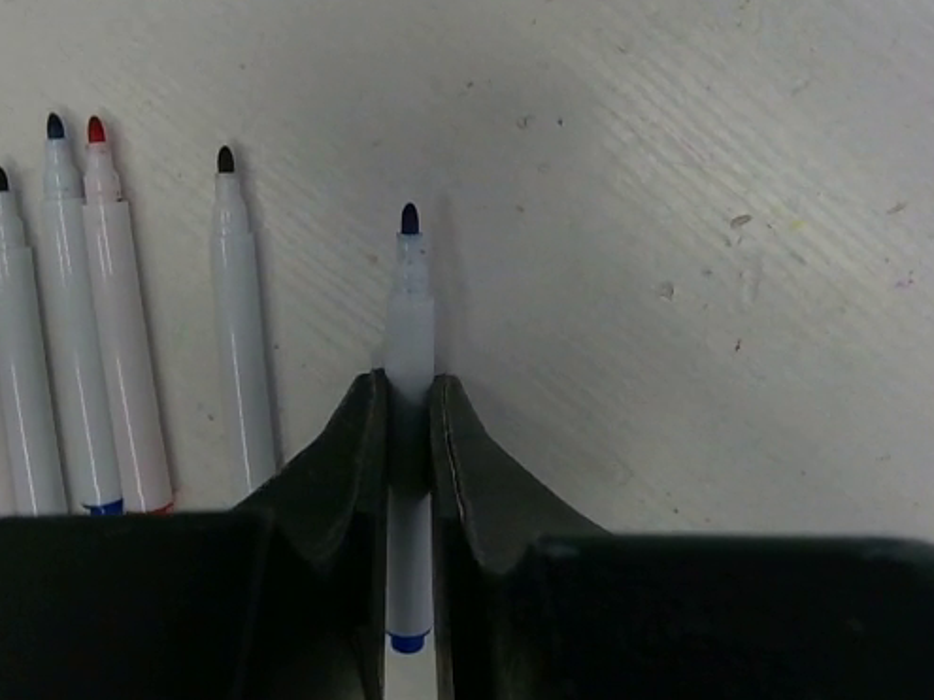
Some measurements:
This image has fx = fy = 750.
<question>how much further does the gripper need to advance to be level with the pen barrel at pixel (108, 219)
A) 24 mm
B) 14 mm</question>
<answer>A)</answer>
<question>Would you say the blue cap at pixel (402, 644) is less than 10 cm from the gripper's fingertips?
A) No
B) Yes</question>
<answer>B)</answer>
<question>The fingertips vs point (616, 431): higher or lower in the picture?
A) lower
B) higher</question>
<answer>B)</answer>
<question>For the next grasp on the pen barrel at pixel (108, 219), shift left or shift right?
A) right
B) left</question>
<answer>B)</answer>
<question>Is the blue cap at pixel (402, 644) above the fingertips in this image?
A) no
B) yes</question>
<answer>A)</answer>
